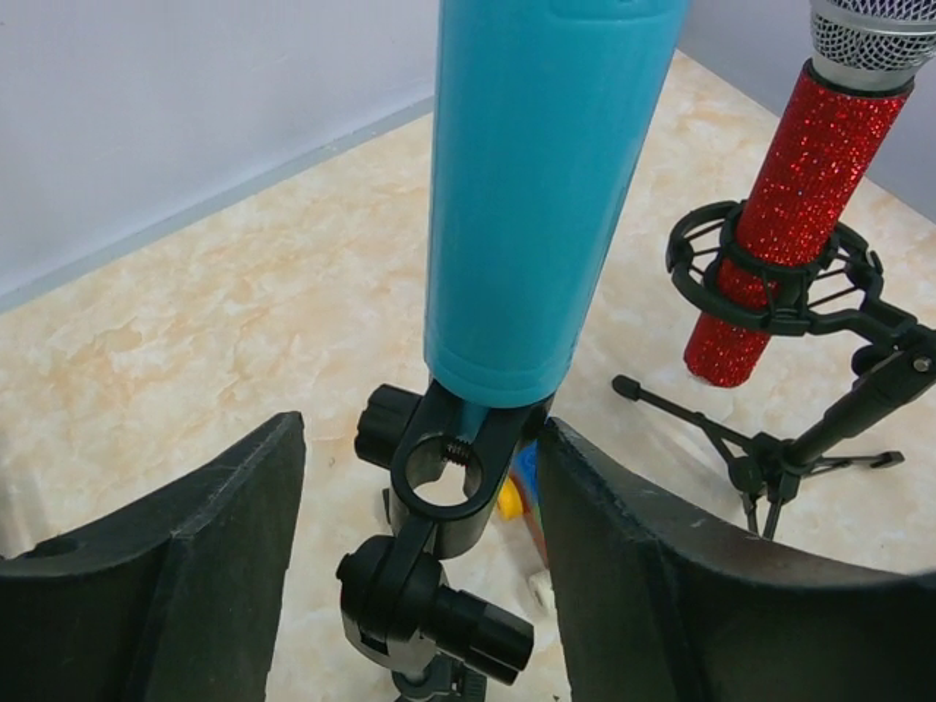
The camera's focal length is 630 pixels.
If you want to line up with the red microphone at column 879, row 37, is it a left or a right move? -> right
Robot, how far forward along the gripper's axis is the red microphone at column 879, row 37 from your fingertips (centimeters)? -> 13.8
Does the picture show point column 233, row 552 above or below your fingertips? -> below
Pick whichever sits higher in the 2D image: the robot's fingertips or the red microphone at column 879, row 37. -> the red microphone at column 879, row 37
